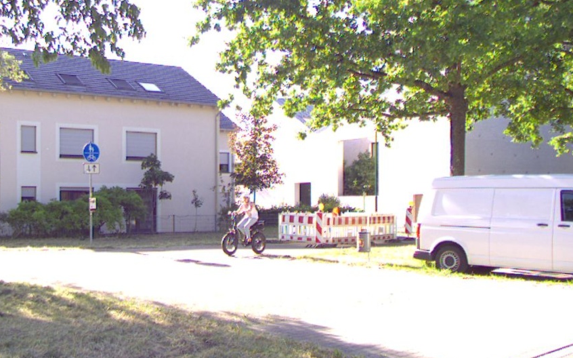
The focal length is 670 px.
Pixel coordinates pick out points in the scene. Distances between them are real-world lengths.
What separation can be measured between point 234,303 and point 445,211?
23.4ft

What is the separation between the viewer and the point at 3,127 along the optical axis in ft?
98.3

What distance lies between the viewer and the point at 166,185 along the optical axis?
3562cm

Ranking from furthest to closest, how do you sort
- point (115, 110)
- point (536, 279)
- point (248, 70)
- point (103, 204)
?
point (115, 110) → point (103, 204) → point (248, 70) → point (536, 279)

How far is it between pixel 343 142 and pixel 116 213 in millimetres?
29317

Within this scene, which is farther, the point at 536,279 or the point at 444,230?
the point at 444,230

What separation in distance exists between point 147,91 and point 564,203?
2468cm

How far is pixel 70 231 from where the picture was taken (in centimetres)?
2914

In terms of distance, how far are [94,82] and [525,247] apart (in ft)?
81.4

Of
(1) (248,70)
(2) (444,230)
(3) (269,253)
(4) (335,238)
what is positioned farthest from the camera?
(4) (335,238)

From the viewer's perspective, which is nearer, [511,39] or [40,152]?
[511,39]

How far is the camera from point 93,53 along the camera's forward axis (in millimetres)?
7898

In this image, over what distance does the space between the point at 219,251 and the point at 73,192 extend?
53.8ft

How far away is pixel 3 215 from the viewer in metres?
27.6

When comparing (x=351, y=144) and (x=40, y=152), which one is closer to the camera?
(x=40, y=152)

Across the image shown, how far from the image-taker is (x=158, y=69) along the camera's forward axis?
129 ft

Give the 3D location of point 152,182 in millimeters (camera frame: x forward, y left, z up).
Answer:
(32233, 6552, -139)

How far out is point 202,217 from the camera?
37078 mm

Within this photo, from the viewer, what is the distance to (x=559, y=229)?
14.2m

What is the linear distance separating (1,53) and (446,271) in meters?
10.7

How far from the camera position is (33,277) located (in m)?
11.9

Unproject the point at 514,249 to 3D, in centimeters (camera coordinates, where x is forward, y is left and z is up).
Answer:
(1468, -444, -138)

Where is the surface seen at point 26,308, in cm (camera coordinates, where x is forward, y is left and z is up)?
(788, 321, -155)
